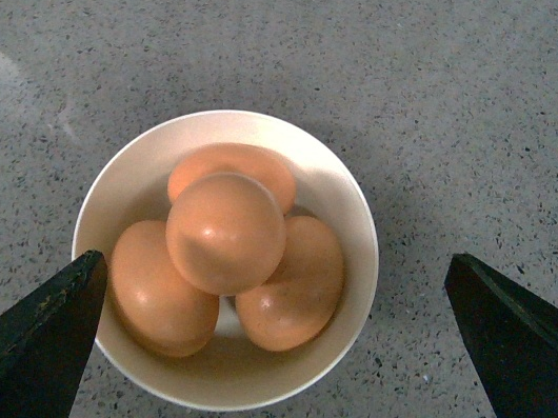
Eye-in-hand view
Tell me the horizontal and vertical moves to align the end effector with the bowl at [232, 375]. Give it in millimetres. Answer: left: 10 / down: 74
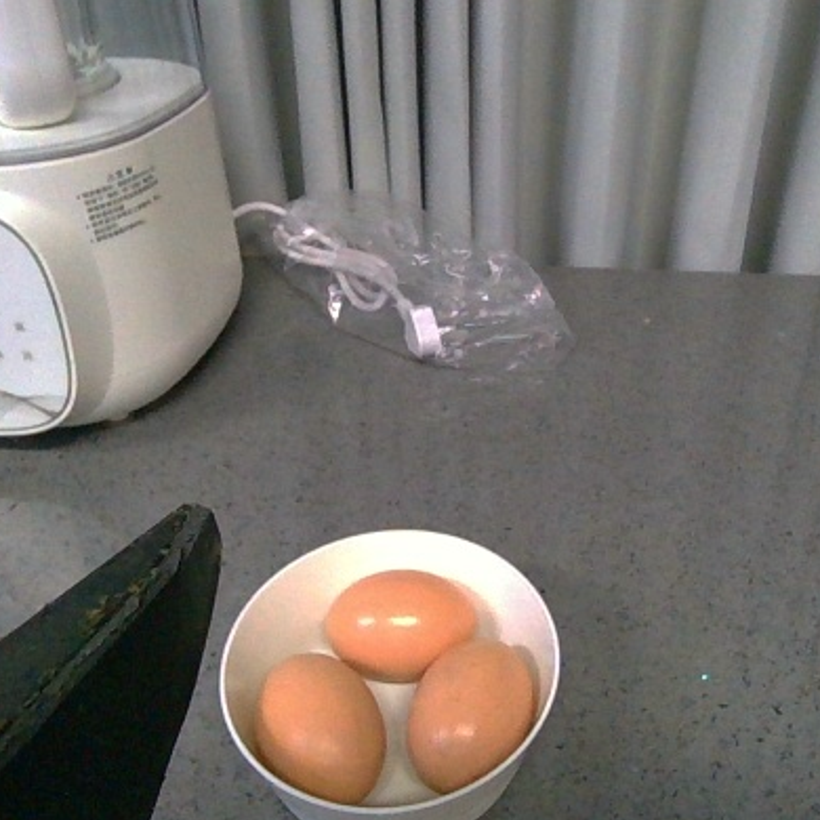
Tell me the horizontal and vertical moves to align the end effector with the white bowl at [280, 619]. Give it in millimetres. Answer: left: 84 / down: 183
